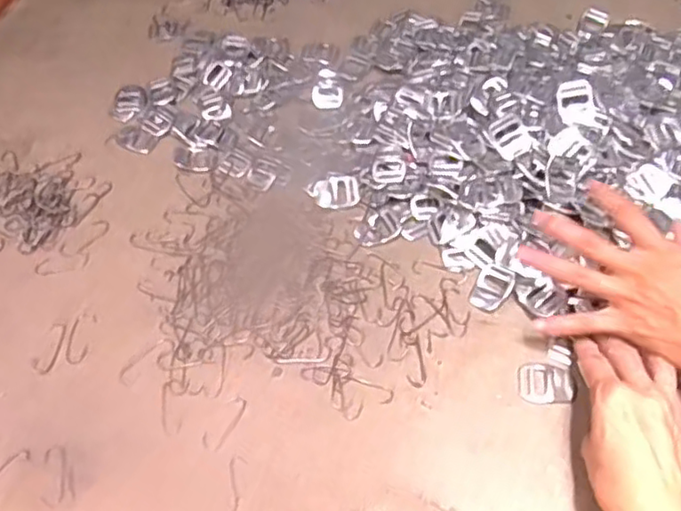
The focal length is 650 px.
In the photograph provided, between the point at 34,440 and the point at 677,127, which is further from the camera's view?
the point at 677,127

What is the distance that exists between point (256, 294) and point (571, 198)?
267mm

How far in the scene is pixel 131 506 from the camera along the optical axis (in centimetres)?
43.1

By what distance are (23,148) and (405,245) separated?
14.71 inches

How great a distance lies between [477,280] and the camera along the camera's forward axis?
52.4 cm

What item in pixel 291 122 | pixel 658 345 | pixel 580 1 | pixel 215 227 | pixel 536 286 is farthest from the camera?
pixel 580 1

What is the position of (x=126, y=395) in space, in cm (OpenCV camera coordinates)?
(-15.5, 10.2, 47.4)

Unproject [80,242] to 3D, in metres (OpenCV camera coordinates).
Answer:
(-0.221, -0.011, 0.557)

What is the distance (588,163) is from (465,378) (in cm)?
20.8

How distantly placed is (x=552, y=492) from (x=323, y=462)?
0.502 ft

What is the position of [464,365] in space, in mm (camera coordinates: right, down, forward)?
(92, 82, 487)

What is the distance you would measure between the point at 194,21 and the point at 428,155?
0.33 m

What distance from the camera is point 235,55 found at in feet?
2.22

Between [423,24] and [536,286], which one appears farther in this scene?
[423,24]

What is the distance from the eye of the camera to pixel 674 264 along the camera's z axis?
43.2cm

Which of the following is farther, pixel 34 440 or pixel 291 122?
pixel 291 122

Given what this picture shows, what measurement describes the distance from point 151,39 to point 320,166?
265 millimetres

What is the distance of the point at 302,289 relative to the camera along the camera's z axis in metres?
0.53

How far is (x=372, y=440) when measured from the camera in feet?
1.50

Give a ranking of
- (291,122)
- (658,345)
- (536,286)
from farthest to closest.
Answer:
(291,122), (536,286), (658,345)

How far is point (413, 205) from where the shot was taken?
0.56 m

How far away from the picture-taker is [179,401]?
1.551 ft

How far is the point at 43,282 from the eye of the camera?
0.53m
